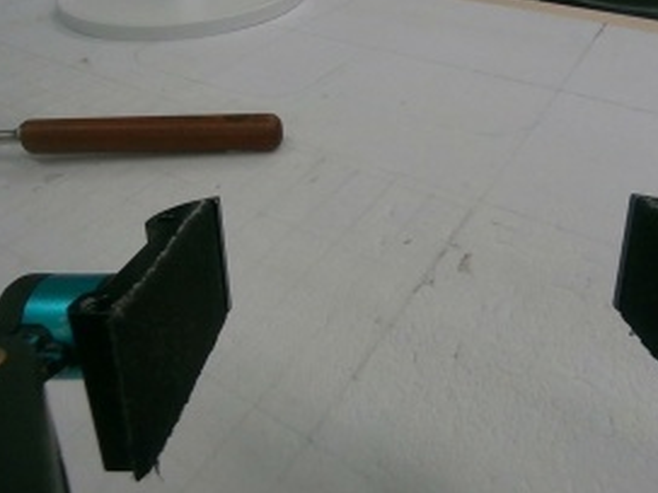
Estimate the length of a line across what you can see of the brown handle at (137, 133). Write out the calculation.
True span: about 12.3 cm
Opposite edges: (20, 135), (281, 132)
Span in the image = sqrt((281 - 20)^2 + (135 - 132)^2) = 261 px
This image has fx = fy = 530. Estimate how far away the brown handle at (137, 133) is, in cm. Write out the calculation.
Distance from the camera = focal length * true span / span in the image = 530 * 12.3 / 261 = 25.0 cm
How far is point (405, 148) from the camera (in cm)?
26.7
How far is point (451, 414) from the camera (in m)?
0.155
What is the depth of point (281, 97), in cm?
31.2
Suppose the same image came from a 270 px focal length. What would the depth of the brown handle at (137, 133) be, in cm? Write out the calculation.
Distance from the camera = focal length * true span / span in the image = 270 * 12.3 / 261 = 12.7 cm
